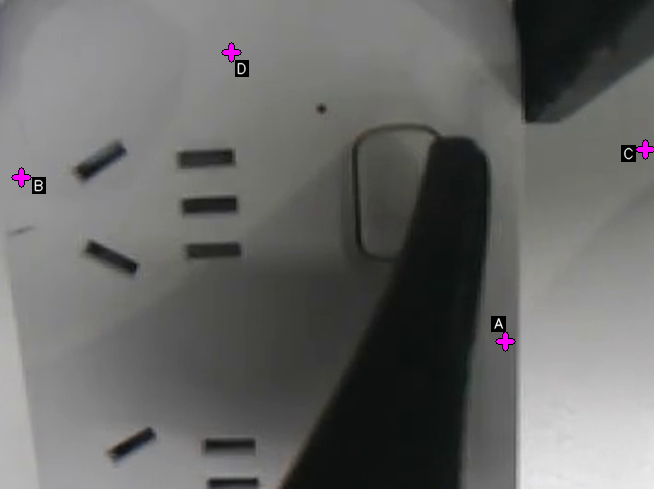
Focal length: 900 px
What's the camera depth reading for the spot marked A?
around 12.7cm
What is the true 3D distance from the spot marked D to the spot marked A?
around 5.4cm
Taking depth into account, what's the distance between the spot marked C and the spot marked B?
around 9.6cm
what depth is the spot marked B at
around 12.0cm
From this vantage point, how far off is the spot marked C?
around 15.0cm
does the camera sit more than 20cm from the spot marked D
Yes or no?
no
